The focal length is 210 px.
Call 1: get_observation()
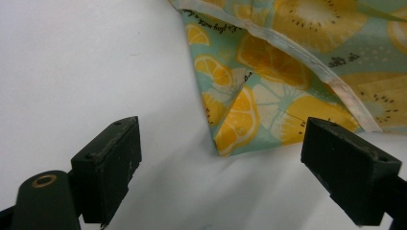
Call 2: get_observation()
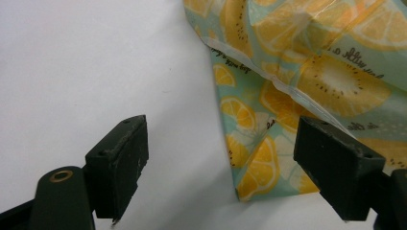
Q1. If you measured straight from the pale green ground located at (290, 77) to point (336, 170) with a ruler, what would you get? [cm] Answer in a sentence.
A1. Point (336, 170) lies at a distance from the pale green ground located at (290, 77) of about 6.3 cm.

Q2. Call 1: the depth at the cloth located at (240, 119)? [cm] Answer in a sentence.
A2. Seen from the camera, the cloth located at (240, 119) lies at a depth of 11.2 cm.

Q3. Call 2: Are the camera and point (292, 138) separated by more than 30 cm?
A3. no

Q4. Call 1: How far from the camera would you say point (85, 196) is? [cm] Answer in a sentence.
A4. The z-distance from the camera to point (85, 196) is 6.4 cm.

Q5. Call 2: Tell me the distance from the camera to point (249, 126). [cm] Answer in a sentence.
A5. As far as I can tell, point (249, 126) is 15.2 cm from the camera.

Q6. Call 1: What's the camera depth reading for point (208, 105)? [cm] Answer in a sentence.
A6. Point (208, 105) sits 13.5 cm from the camera.

